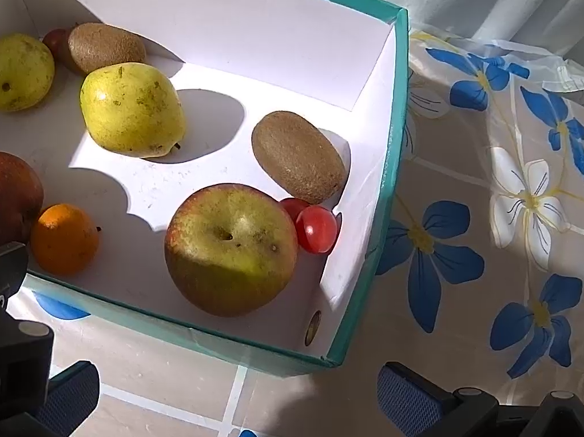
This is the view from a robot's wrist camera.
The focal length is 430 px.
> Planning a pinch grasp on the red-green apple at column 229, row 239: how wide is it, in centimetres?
6.8 cm
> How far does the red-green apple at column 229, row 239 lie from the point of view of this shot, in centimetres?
21.4 cm
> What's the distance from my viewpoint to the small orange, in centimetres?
22.7 cm
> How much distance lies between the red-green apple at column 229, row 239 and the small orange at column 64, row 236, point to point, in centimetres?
9.5 cm
